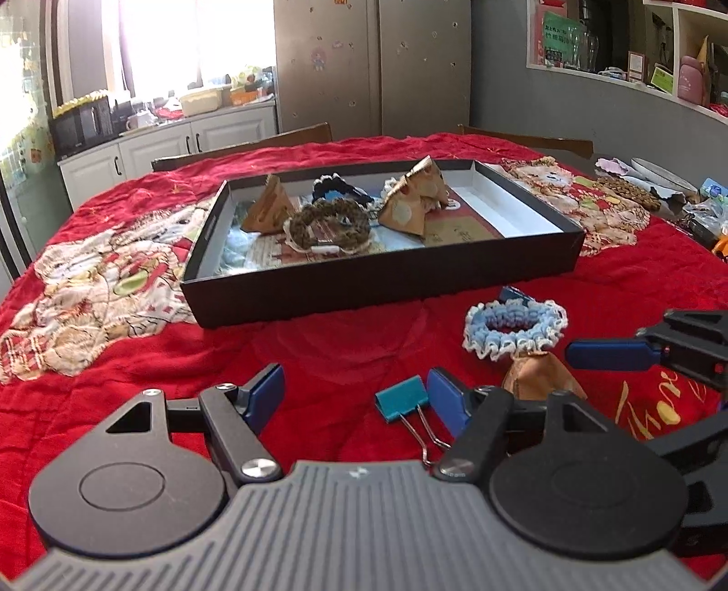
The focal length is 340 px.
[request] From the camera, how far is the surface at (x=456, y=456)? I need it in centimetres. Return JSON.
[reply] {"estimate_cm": 6.5}
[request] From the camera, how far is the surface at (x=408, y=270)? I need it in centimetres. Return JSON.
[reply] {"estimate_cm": 22.6}
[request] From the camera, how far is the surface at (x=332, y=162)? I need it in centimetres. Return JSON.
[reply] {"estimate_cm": 51.7}
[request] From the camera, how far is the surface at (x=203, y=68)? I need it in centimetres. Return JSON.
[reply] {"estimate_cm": 162.1}
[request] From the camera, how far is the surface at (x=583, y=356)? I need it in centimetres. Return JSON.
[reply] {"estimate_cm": 16.1}
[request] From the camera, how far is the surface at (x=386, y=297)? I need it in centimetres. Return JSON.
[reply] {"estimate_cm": 23.6}
